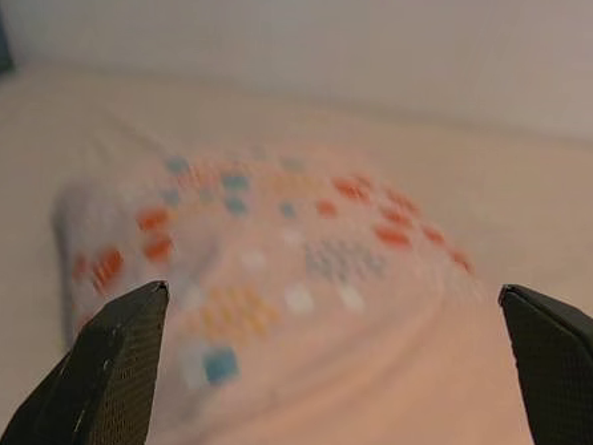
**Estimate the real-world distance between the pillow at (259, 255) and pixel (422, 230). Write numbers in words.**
sixteen centimetres

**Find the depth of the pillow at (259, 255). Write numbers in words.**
forty-one centimetres

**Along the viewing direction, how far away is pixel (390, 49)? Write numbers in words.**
ninety-three centimetres

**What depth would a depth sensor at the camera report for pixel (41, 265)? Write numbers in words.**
fifty-nine centimetres

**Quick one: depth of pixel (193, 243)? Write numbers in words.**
forty-three centimetres

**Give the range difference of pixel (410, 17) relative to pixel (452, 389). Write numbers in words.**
fifty-six centimetres

